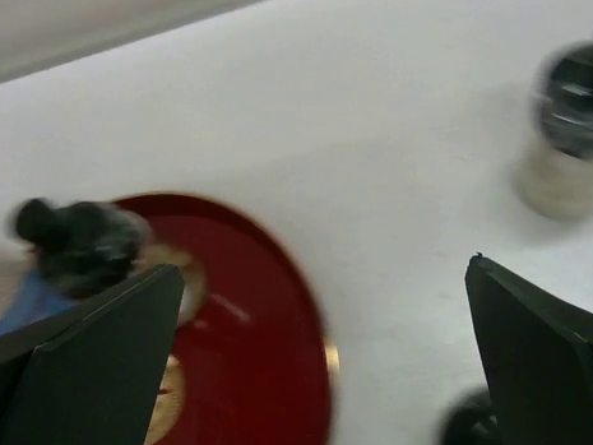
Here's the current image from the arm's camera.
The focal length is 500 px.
[request] Let me know the depth of pixel column 226, row 272. Measure in mm.
[reply] 390 mm
[request] I wonder if pixel column 533, row 435 is further away from the camera than pixel column 184, row 105. True or false?
[reply] false
[request] nearer the camera? pixel column 32, row 412 or pixel column 453, row 365
[reply] pixel column 32, row 412
[request] Figure out whether pixel column 495, row 255 or pixel column 134, row 409 is nearer the camera.
[reply] pixel column 134, row 409
[request] What is the true 3D distance from pixel column 453, row 365 to pixel column 495, row 255? Measure in mm.
[reply] 81 mm
